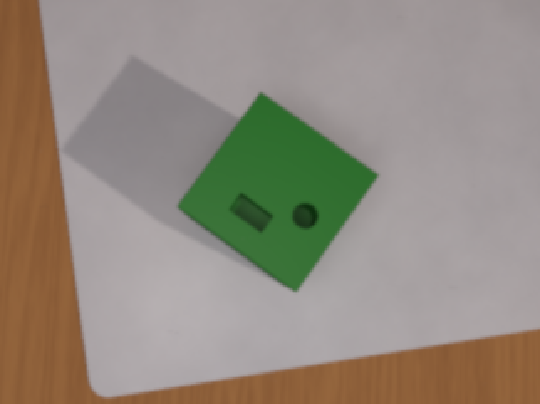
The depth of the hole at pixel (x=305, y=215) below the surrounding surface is 2.4 cm.
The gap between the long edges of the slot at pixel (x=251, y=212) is 1.0 cm.
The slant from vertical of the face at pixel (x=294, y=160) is 90 degrees.
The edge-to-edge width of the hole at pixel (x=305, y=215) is 1.2 cm.
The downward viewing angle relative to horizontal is 83 degrees.
